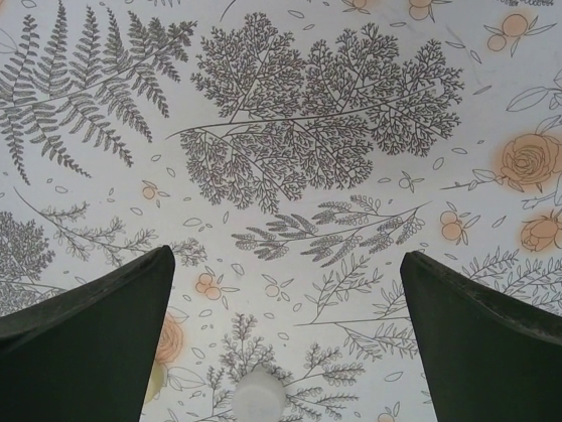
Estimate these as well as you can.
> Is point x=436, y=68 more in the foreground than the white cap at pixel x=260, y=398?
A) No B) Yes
B
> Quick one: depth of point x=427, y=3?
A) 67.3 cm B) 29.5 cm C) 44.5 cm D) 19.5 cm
D
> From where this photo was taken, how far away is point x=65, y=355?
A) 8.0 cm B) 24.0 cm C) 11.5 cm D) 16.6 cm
A
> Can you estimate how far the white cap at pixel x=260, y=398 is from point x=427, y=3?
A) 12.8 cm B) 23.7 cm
B
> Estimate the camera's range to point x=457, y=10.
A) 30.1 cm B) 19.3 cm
B
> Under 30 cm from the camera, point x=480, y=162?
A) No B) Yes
B
